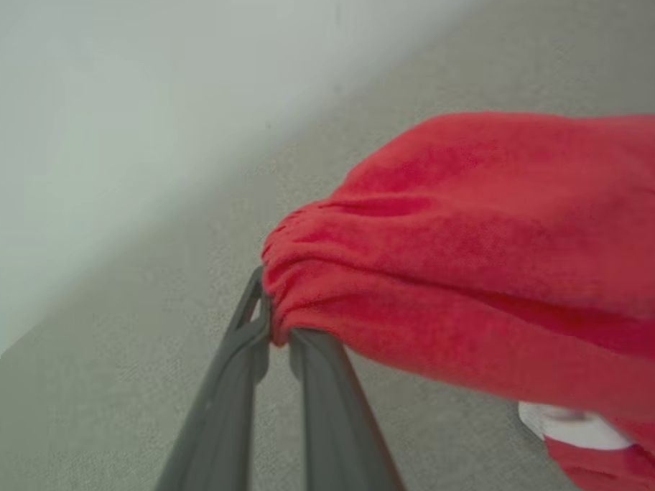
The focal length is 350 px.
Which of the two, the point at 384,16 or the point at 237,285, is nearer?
the point at 237,285

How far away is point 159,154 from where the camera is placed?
1.338ft

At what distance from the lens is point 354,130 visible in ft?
1.059

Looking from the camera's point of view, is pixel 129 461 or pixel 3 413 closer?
pixel 129 461

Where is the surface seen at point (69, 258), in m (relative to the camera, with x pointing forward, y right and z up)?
(0.444, -0.361, -0.018)

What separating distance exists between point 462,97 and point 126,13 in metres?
0.310

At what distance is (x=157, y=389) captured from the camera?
9.77 inches

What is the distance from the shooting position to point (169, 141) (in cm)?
40.3

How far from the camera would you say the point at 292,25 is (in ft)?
1.258

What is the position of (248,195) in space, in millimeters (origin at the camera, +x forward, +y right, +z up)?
(323, -75, 47)

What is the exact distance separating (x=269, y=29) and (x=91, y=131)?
0.226 metres

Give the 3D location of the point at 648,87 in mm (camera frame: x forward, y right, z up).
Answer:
(253, 213, 105)

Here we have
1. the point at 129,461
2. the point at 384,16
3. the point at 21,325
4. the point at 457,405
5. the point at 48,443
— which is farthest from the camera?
the point at 21,325

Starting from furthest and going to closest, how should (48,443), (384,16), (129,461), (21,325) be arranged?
(21,325) → (384,16) → (48,443) → (129,461)

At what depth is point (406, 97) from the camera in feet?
1.063

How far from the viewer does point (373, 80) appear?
490 mm

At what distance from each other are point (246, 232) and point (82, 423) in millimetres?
205

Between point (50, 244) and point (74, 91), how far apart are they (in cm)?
21.7

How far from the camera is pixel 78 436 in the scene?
0.251 meters

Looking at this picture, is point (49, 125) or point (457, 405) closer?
point (457, 405)

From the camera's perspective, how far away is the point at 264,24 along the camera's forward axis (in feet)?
1.204

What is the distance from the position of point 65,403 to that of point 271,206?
247mm

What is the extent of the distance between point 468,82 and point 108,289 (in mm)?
383
